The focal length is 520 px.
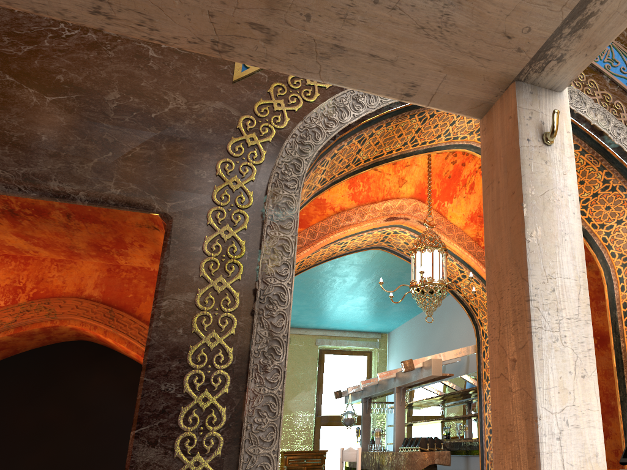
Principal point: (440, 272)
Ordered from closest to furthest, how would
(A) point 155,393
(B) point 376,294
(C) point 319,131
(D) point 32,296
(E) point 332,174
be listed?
(A) point 155,393, (C) point 319,131, (E) point 332,174, (D) point 32,296, (B) point 376,294

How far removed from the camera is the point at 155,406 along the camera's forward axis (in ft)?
9.44

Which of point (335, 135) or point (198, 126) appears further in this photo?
point (335, 135)

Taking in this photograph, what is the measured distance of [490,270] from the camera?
5.62 feet

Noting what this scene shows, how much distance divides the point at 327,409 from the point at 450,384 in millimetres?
4831

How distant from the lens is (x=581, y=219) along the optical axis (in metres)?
5.83

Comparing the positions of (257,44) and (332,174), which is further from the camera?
(332,174)

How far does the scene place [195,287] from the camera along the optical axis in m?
3.14

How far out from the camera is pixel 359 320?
1348cm

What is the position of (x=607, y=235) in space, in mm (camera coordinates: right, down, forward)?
(1830, -406, 5708)

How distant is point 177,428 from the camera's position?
9.48 feet

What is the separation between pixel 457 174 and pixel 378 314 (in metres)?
6.14

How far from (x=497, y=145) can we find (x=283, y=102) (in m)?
2.50

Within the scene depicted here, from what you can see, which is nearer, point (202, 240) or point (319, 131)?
point (202, 240)

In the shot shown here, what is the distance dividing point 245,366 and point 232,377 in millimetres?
93

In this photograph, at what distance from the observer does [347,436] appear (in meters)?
14.0

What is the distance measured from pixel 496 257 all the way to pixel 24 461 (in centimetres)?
652

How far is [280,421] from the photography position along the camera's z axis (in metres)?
3.02

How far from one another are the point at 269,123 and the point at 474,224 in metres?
4.62

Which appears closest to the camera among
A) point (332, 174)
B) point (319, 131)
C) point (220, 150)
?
point (220, 150)

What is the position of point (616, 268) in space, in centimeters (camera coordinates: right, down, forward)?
(196, -4, 575)

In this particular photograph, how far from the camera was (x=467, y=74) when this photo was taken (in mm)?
1680

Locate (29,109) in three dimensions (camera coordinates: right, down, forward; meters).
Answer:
(-2.43, -0.96, 3.07)
